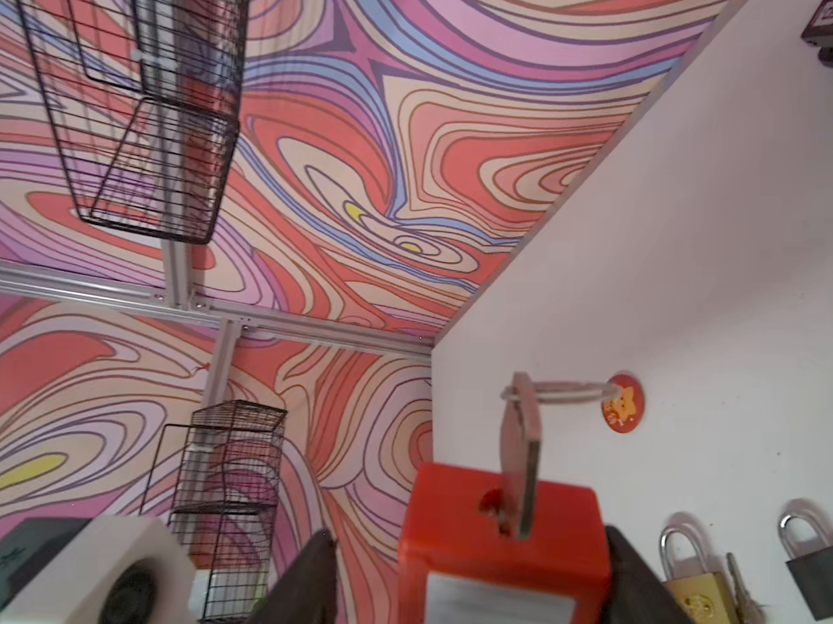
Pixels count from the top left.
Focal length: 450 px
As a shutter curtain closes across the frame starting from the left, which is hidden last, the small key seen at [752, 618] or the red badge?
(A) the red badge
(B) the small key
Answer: (B) the small key
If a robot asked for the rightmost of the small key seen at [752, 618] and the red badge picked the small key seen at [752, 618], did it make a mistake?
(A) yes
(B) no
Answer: (B) no
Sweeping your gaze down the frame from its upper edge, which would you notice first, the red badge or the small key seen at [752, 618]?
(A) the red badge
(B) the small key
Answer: (A) the red badge
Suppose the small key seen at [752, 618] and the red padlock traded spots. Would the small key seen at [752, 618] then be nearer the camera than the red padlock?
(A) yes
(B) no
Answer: (A) yes
